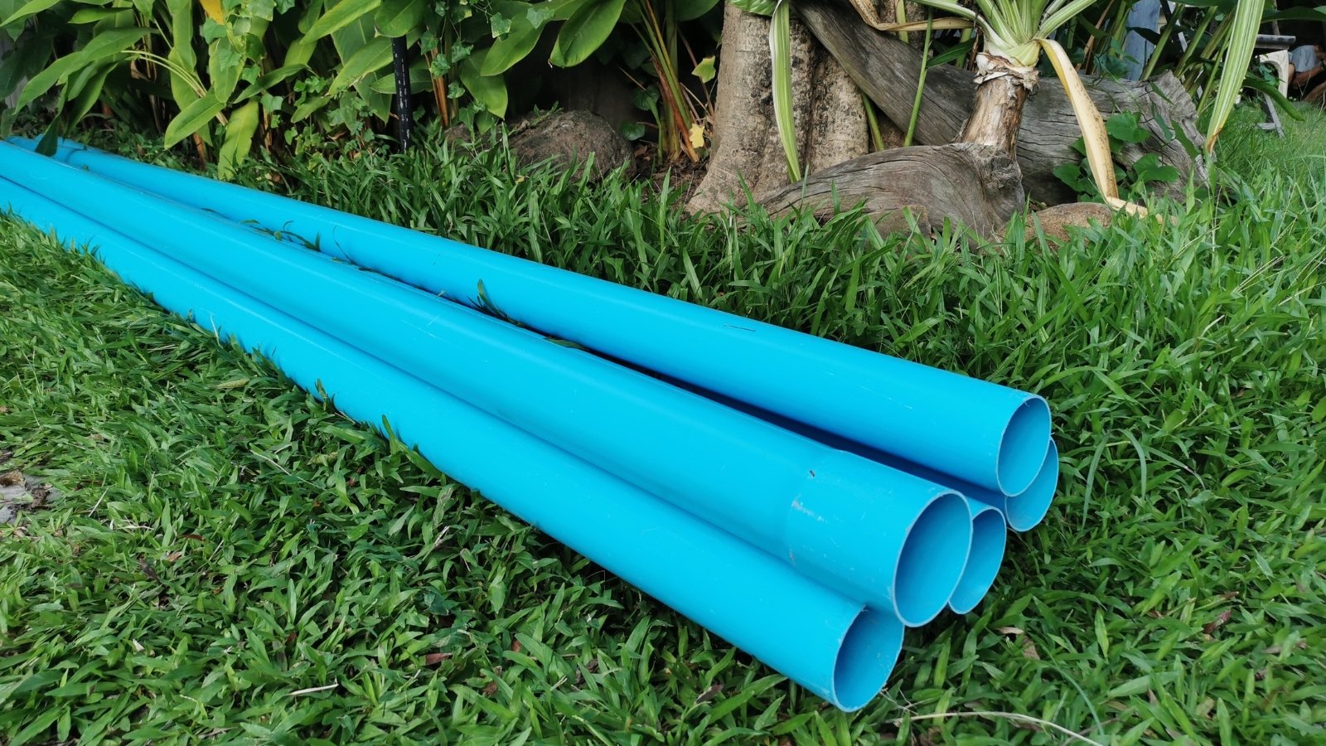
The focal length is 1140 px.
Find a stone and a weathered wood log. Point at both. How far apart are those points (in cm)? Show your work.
Stone: pixel (573, 143), depth: about 350.8 cm
Weathered wood log: pixel (914, 189), depth: about 271.7 cm
Difference across the image: about 91.7 cm
Depth difference = 350.8 - 271.7 = 79.1 cm
Straight-line distance = sqrt(difference across the image^2 + depth difference^2) = sqrt(91.7^2 + 79.1^2) = 121.1 cm
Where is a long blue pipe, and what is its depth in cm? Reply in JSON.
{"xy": [669, 340], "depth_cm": 207.7}
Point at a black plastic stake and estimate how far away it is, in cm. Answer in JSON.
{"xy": [402, 90], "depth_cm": 349.9}
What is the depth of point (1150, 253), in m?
2.360
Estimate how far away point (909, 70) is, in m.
3.069
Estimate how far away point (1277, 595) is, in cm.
184.6
